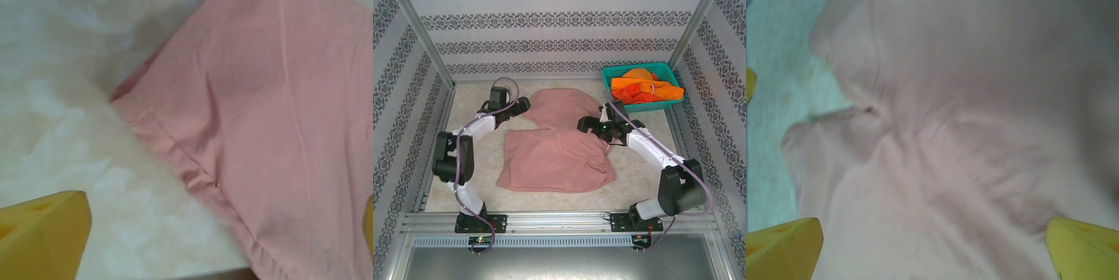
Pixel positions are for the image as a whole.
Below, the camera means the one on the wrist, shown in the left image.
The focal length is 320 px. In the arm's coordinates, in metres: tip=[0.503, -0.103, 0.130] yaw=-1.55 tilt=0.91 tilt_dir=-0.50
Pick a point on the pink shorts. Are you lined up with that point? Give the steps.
Pink shorts: at (294, 116)
Going straight down, the gripper lands at: (123, 199)
Error right in the image ≈ 0.135 m
Error up in the image ≈ 0.066 m
Image right, in the arm's axes = (cos(yaw), sin(yaw)) = (cos(-1.55), sin(-1.55)) = (0.021, -1.000)
Image up, in the arm's axes = (-sin(yaw), cos(yaw)) = (1.000, 0.021)
Move = error right × image right + error up × image up = 0.135 × (0.021, -1.000) + 0.066 × (1.000, 0.021) = (0.069, -0.134) m
New position = tip + move = (0.503, -0.103) + (0.069, -0.134) = (0.572, -0.237) m
Distance to move = √(0.069² + (-0.134)²) = 0.151 m
Lined up (within 0.02 m)? 0.151 ≥ 0.02, so no
